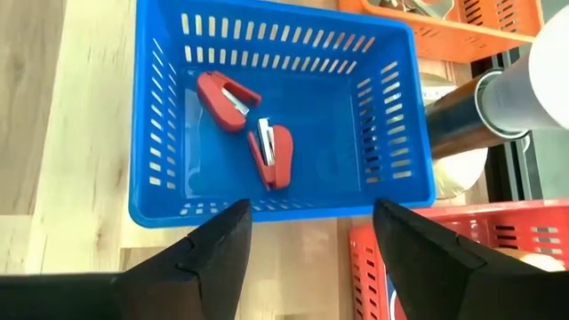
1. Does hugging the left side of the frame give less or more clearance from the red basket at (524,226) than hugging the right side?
More
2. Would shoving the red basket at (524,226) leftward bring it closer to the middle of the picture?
Yes
